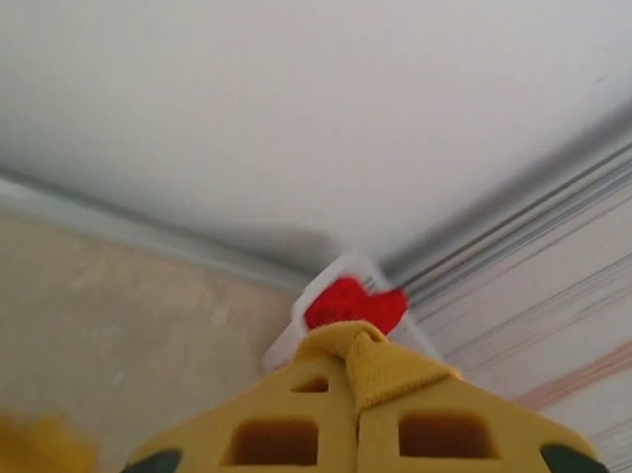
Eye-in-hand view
Q: Seen from my wrist camera, is the yellow fabric @ (x=384, y=371) above or below my line, and how far?
A: 0.4 inches up
